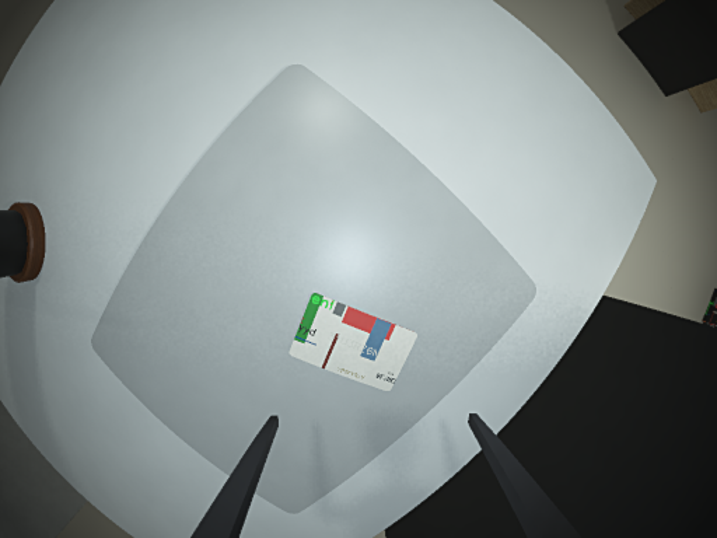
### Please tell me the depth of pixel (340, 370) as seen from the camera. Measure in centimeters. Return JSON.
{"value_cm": 23.5}

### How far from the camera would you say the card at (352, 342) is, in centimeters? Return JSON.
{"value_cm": 23.2}

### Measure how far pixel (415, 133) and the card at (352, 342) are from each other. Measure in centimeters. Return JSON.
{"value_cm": 16.5}

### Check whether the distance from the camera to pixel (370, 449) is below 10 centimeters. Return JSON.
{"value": false}

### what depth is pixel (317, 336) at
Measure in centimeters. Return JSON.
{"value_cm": 23.1}

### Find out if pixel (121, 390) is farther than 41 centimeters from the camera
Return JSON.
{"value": false}

